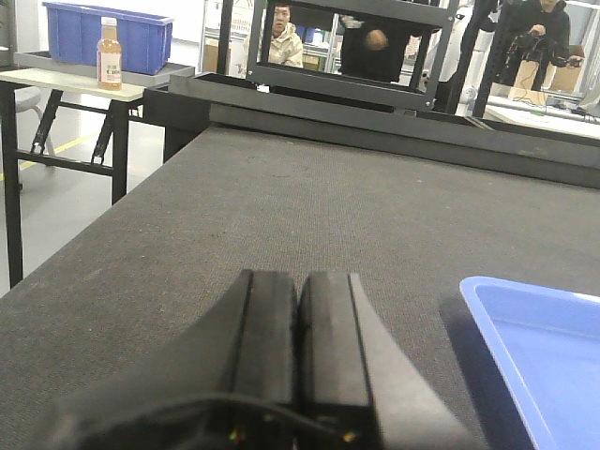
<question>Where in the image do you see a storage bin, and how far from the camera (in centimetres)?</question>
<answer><142, 38>, 143.9 cm</answer>
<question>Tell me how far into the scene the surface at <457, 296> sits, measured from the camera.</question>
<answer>44.9 cm</answer>
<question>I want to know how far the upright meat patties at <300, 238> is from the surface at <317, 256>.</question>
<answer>Not in the image</answer>
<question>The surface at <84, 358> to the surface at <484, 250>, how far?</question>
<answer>46.2 cm</answer>
